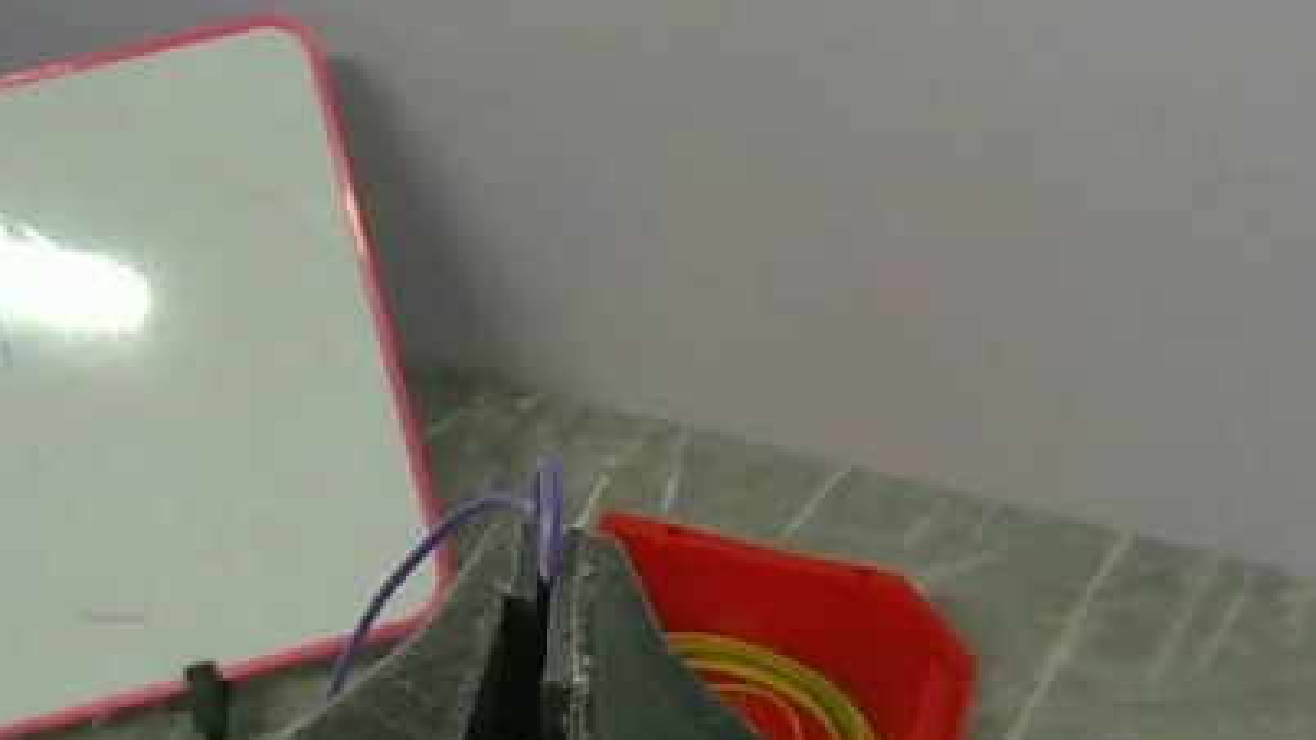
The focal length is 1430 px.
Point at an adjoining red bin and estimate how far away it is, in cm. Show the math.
Position in the image: (836, 613)
Edge pixels: (619, 514), (970, 705)
Apparent span = √((970 − 619)² + (705 − 514)²) = 400 px
Physical span ≈ 17.9 cm
Distance from the camera = focal length × physical span / apparent span = 1430 × 17.9 / 400 = 64.0 cm
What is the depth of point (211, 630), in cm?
65.6
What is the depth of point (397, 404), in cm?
67.0
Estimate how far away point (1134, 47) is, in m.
0.571
